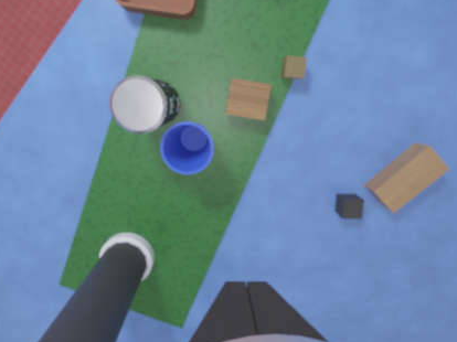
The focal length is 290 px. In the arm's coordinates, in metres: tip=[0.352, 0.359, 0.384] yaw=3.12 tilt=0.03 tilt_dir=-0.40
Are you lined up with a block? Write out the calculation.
Block: at (247, 98)
Going straight down, the gripper lands at: (228, 147)
Offset right in the image ≈ 0.025 m
Offset up in the image ≈ 0.076 m
Image right, in the arm's axes = (cos(yaw), sin(yaw)) = (cos(3.12), sin(3.12)) = (-1.000, 0.022)
Image up, in the arm's axes = (-sin(yaw), cos(yaw)) = (-0.022, -1.000)
Move = offset right · image right + offset up · image up = 0.025 · (-1.000, 0.022) + 0.076 · (-0.022, -1.000) = (-0.027, -0.075) m
New position = tip + move = (0.352, 0.359) + (-0.027, -0.075) = (0.325, 0.284) m
Distance to move = √((-0.027)² + (-0.075)²) = 0.080 m
Lined up (within 0.02 m)? 0.080 ≥ 0.02, so no
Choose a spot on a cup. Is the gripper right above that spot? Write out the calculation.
Cup: at (187, 148)
Going straight down, the gripper lands at: (228, 147)
Offset right in the image ≈ -0.065 m
Offset up in the image ≈ -0.002 m
Image right, in the arm's axes = (cos(yaw), sin(yaw)) = (cos(3.12), sin(3.12)) = (-1.000, 0.022)
Image up, in the arm's axes = (-sin(yaw), cos(yaw)) = (-0.022, -1.000)
Move = offset right · image right + offset up · image up = -0.065 · (-1.000, 0.022) + (-0.002) · (-0.022, -1.000) = (0.065, 0.001) m
New position = tip + move = (0.352, 0.359) + (0.065, 0.001) = (0.417, 0.360) m
Distance to move = √(0.065² + 0.001²) = 0.065 m
Lined up (within 0.02 m)? 0.065 ≥ 0.02, so no
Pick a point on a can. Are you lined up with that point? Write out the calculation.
Can: at (144, 104)
Going straight down, the gripper lands at: (228, 147)
Offset right in the image ≈ -0.100 m
Offset up in the image ≈ 0.069 m
Image right, in the arm's axes = (cos(yaw), sin(yaw)) = (cos(3.12), sin(3.12)) = (-1.000, 0.022)
Image up, in the arm's axes = (-sin(yaw), cos(yaw)) = (-0.022, -1.000)
Move = offset right · image right + offset up · image up = -0.100 · (-1.000, 0.022) + 0.069 · (-0.022, -1.000) = (0.098, -0.071) m
New position = tip + move = (0.352, 0.359) + (0.098, -0.071) = (0.450, 0.288) m
Distance to move = √(0.098² + (-0.071)²) = 0.121 m
Lined up (within 0.02 m)? 0.121 ≥ 0.02, so no
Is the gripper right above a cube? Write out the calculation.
Cube: at (294, 67)
Going straight down, the gripper lands at: (228, 147)
Offset right in the image ≈ 0.088 m
Offset up in the image ≈ 0.118 m
Image right, in the arm's axes = (cos(yaw), sin(yaw)) = (cos(3.12), sin(3.12)) = (-1.000, 0.022)
Image up, in the arm's axes = (-sin(yaw), cos(yaw)) = (-0.022, -1.000)
Move = offset right · image right + offset up · image up = 0.088 · (-1.000, 0.022) + 0.118 · (-0.022, -1.000) = (-0.091, -0.116) m
New position = tip + move = (0.352, 0.359) + (-0.091, -0.116) = (0.261, 0.243) m
Distance to move = √((-0.091)² + (-0.116)²) = 0.147 m
Lined up (within 0.02 m)? 0.147 ≥ 0.02, so no
